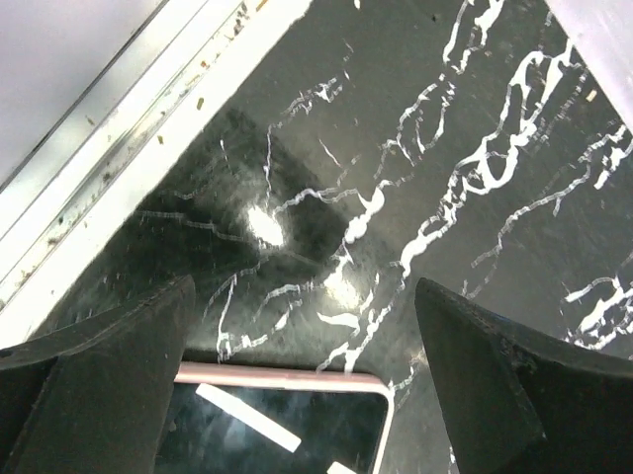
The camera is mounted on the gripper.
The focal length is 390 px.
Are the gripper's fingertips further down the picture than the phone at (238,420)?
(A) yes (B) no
B
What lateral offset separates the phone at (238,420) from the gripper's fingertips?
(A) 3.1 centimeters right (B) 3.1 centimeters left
B
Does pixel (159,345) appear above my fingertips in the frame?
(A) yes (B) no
B
